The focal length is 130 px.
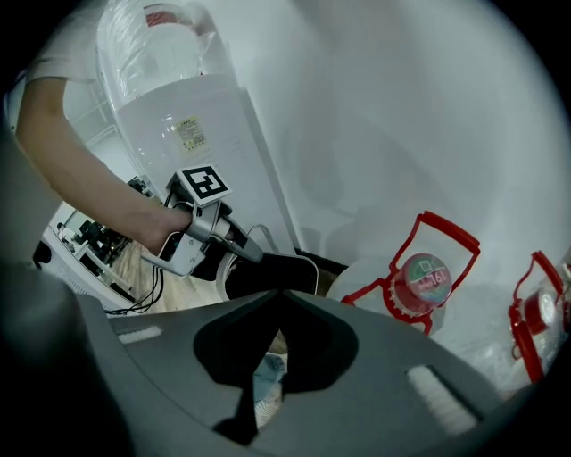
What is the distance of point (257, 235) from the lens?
43.0cm

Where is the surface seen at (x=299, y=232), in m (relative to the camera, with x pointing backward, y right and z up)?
(-0.565, 0.055, -0.028)

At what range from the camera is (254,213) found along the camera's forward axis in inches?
15.64

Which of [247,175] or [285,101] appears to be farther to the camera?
[247,175]

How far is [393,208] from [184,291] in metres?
1.15

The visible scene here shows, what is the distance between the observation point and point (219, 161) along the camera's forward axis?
0.28 metres

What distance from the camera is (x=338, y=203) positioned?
1.152ft

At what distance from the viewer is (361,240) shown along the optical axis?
389 mm

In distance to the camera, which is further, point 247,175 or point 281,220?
point 281,220

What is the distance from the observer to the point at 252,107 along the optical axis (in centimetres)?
27.9

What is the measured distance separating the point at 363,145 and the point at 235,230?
0.28m

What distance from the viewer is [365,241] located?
0.38 metres

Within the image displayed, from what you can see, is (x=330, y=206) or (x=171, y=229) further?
(x=330, y=206)

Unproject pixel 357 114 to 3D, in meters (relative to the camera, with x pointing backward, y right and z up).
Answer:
(-0.187, 0.129, 0.202)

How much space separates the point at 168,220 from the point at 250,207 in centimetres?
24.6

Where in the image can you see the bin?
(272, 272)

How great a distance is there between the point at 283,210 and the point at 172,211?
369mm

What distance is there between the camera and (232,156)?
0.963 ft
